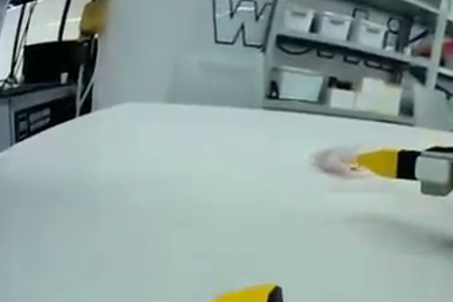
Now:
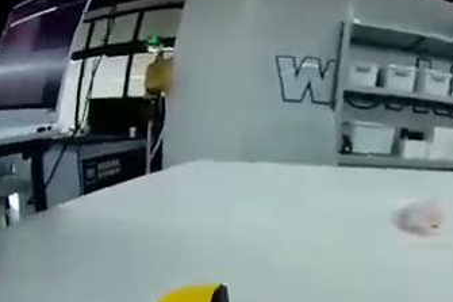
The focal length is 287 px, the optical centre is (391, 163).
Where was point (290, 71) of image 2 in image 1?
[225, 12]
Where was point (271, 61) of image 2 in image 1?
[207, 2]
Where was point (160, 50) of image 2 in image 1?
out of view
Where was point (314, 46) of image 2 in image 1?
out of view
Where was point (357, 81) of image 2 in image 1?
[291, 26]
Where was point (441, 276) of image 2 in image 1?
[362, 220]
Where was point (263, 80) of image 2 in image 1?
[196, 20]
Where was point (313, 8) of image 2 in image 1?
out of view
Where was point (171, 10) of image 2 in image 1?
out of view
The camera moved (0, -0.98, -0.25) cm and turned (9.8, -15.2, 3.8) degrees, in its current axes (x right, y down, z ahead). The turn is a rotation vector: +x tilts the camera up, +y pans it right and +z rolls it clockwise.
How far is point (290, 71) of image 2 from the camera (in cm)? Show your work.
Match in image 1: (225, 12)
Lens distortion: too large to triangulate
Depth by eye: about 260.5 cm
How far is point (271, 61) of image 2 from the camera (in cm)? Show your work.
Match in image 1: (207, 2)
Lens distortion: too large to triangulate
Depth by eye: about 252.1 cm
